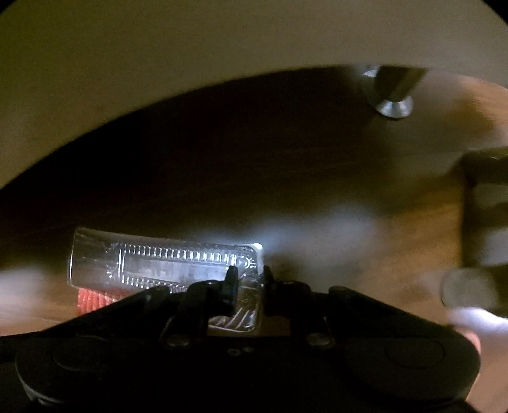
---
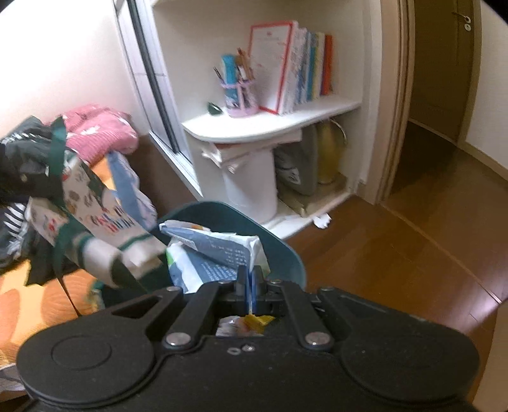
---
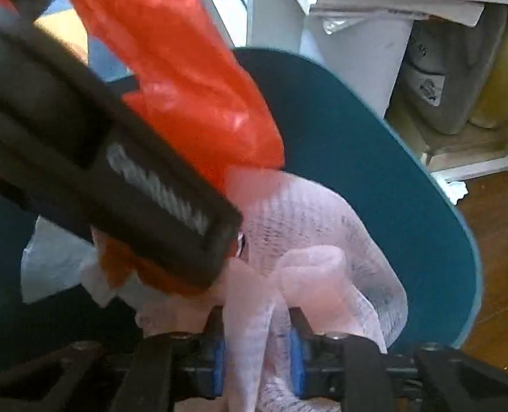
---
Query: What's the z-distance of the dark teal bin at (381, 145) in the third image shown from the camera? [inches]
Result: I'd estimate 9.2 inches.
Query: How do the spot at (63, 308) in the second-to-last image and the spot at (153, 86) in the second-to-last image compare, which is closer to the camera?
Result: the spot at (63, 308) in the second-to-last image
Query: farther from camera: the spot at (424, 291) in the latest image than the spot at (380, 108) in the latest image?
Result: Nope.
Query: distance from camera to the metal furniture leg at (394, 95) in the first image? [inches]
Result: It's roughly 8.1 inches from the lens.
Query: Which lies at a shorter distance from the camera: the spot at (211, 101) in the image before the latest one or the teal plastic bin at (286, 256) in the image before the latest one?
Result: The teal plastic bin at (286, 256) in the image before the latest one is the nearer one.
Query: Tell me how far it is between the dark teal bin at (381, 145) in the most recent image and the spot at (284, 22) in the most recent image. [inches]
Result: Estimated: 21.4 inches.
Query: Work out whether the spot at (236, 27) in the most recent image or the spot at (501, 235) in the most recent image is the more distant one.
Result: The spot at (236, 27) in the most recent image, it's more distant.
